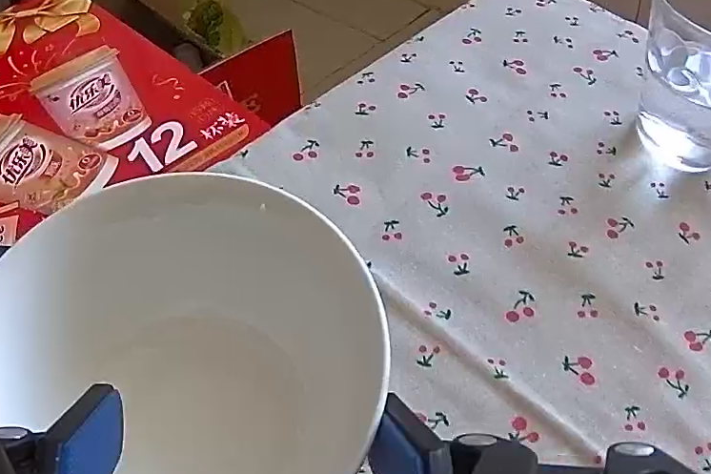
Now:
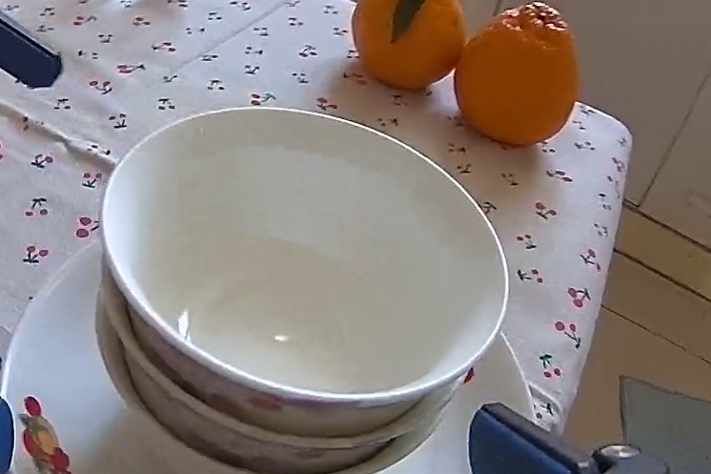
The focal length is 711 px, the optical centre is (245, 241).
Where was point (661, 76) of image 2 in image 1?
out of view
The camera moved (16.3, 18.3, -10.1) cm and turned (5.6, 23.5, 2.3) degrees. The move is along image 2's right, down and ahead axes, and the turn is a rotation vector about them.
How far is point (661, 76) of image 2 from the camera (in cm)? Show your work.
Same point in image 1: out of view, so can't triangulate
Estimated depth ≈ 101.6 cm
